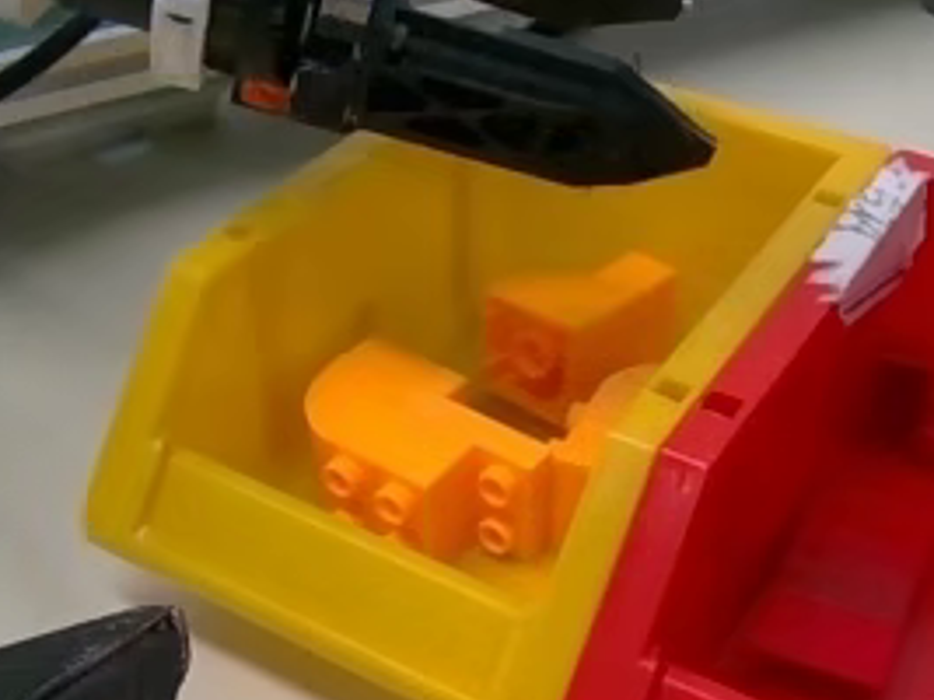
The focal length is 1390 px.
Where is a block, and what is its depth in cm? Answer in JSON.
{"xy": [585, 323], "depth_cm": 34.8}
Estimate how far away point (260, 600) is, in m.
0.286
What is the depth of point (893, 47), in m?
0.570
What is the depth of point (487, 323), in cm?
35.7
